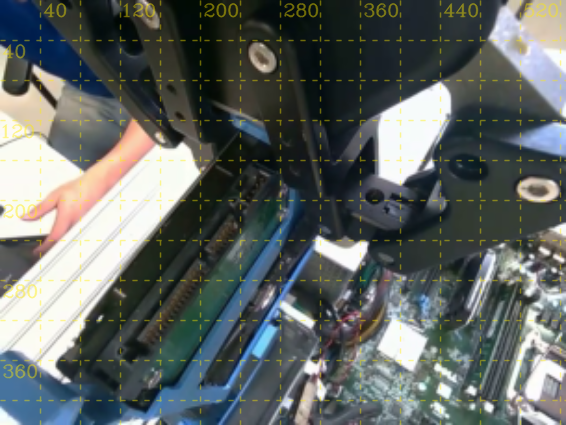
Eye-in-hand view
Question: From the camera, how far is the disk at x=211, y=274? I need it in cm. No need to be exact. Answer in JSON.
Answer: {"answer_cm": 11}

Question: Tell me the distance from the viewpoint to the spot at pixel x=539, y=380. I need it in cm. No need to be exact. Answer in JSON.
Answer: {"answer_cm": 39}

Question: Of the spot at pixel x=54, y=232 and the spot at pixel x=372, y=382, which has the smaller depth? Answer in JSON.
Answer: {"answer": "spot at pixel x=372, y=382"}

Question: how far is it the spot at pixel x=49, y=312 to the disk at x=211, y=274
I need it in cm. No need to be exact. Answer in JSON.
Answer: {"answer_cm": 46}

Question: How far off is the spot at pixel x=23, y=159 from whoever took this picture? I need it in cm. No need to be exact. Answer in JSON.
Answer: {"answer_cm": 68}

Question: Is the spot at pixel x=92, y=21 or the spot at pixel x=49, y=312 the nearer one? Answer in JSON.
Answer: {"answer": "spot at pixel x=92, y=21"}

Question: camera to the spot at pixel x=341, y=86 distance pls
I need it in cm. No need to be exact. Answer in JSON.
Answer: {"answer_cm": 7}

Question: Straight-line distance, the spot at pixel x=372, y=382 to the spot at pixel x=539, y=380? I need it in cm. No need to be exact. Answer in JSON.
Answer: {"answer_cm": 19}

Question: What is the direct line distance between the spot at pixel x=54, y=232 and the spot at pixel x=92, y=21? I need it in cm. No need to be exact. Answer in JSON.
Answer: {"answer_cm": 55}

